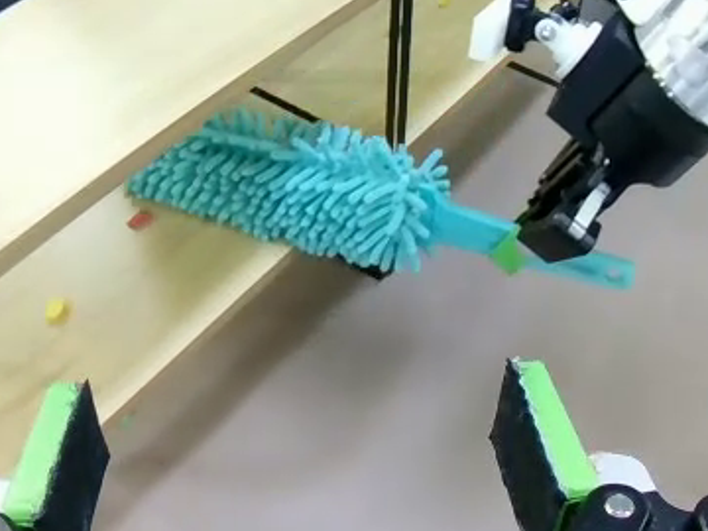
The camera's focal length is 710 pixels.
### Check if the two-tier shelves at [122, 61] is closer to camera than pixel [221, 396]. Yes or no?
Yes.

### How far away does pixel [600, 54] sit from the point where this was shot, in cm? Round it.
36 cm.

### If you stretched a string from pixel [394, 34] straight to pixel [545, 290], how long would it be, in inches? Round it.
13 in.

